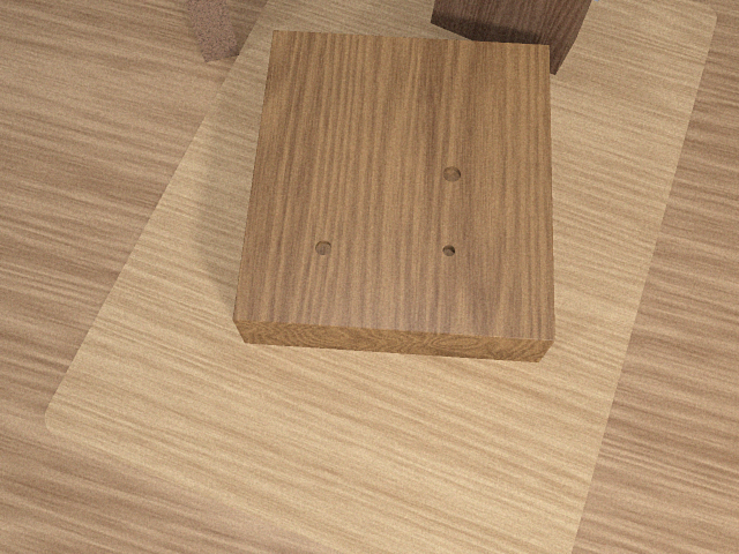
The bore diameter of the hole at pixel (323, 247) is 9 millimeters.
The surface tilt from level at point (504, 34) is 75 deg.
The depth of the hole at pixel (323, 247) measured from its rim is 4 millimeters.
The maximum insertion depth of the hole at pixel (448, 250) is 6 millimeters.
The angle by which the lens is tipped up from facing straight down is 22 deg.
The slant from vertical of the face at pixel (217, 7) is 0 deg.
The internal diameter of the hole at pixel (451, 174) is 11 millimeters.
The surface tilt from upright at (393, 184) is 90 deg.
